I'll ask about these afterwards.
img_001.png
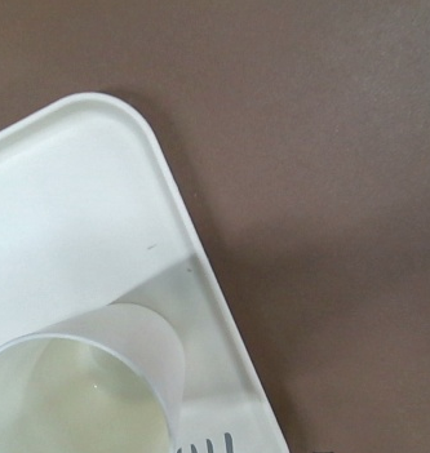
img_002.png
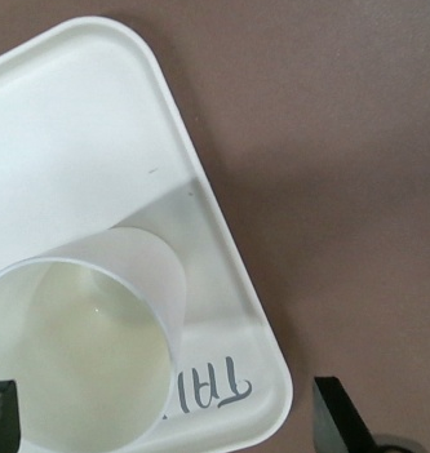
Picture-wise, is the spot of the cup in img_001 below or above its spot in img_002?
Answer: below
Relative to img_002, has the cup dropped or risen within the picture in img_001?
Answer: dropped
